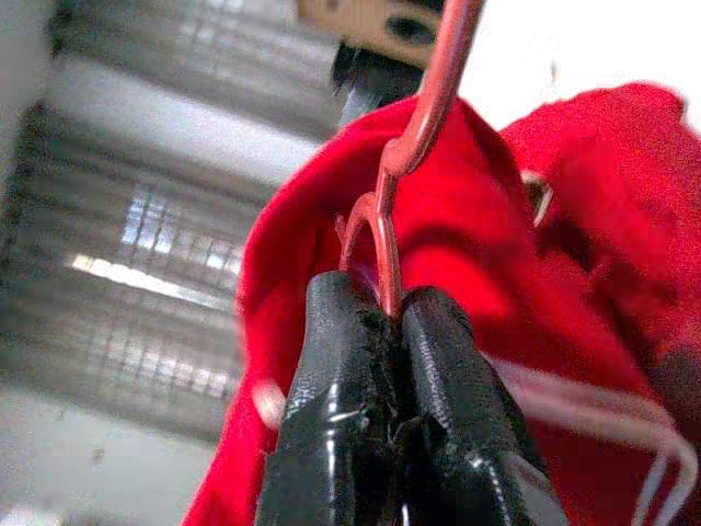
- The surface at (381, 312) is how far from the camera? Answer in a sentence.
- Its depth is about 0.079 m.
- The surface at (392, 182) is how far from the camera? Answer in a sentence.
- Its depth is about 0.089 m.
- The surface at (449, 323) is how far from the camera? Answer in a sentence.
- Its depth is about 0.075 m.
